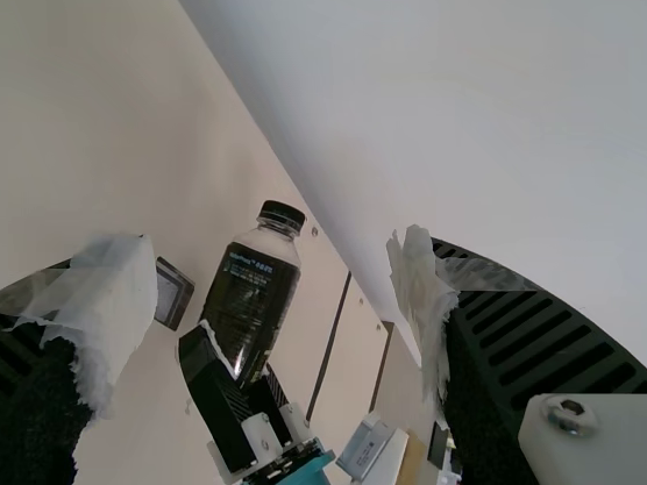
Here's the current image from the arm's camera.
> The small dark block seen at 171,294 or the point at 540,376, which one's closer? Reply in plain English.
In the comparison between the point at 540,376 and the small dark block seen at 171,294, the closer to the camera is the point at 540,376.
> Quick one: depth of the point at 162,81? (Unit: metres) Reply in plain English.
The distance between the lens and the point at 162,81 is 0.399 m.
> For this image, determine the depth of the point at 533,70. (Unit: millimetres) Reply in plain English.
The point at 533,70 appears at a camera distance of 425 mm.
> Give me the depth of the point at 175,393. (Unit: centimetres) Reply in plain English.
From the viewpoint of this photo, the point at 175,393 is 45.3 cm away.
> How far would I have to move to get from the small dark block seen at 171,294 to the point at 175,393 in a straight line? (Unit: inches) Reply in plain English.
The distance separating the small dark block seen at 171,294 and the point at 175,393 is roughly 4.1 in.
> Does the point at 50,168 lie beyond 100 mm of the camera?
yes
